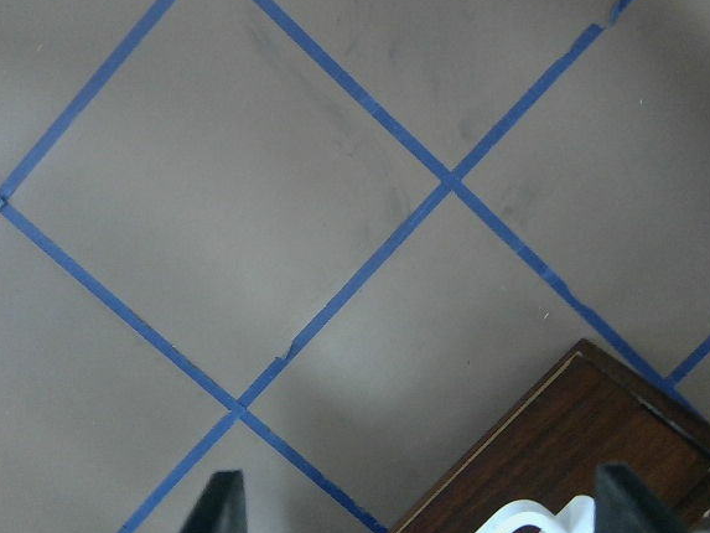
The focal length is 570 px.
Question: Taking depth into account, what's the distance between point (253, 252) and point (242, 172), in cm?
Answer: 6.0

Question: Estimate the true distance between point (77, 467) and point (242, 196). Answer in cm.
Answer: 25.9

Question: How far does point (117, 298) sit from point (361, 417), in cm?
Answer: 21.2

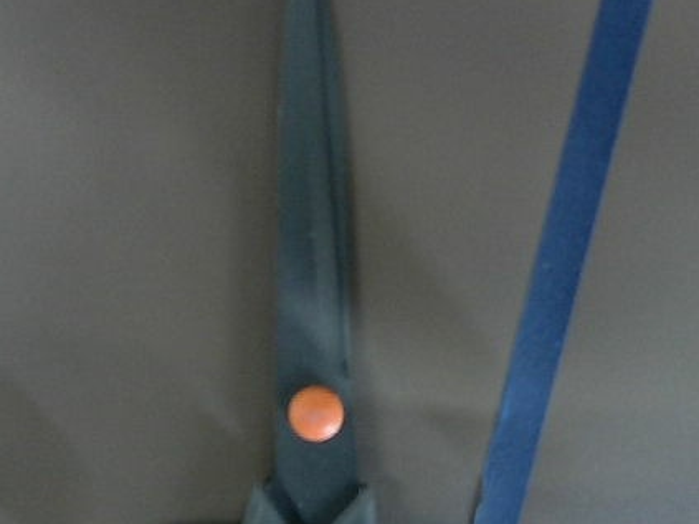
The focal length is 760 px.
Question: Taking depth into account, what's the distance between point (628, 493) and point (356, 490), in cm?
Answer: 6.0

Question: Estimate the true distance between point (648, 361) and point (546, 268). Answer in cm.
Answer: 3.0

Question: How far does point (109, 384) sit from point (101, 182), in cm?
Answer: 3.8

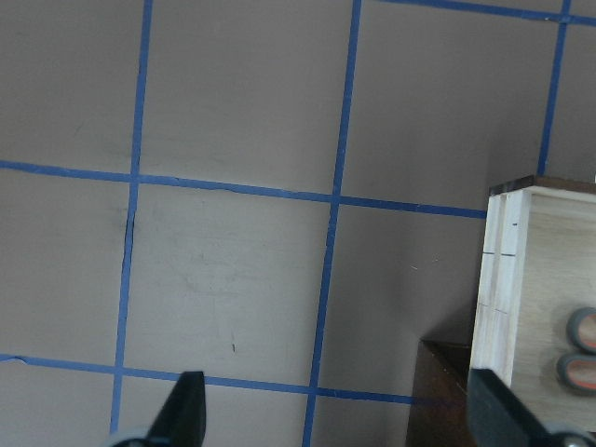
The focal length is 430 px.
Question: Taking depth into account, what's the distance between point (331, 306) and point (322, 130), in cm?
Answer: 21.4

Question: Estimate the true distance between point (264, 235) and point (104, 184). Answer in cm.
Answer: 20.0

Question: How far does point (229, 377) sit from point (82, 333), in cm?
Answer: 18.9

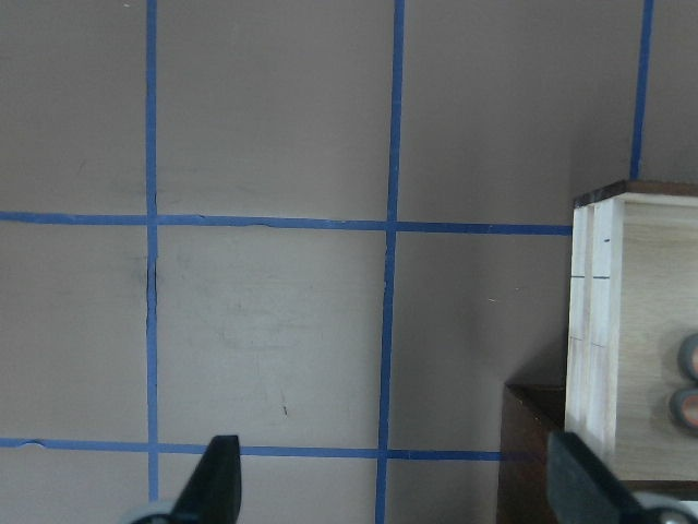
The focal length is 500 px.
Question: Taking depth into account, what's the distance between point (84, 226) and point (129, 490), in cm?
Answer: 28.3

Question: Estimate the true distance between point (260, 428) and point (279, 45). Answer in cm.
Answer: 39.1

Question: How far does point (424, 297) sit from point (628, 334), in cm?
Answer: 18.8

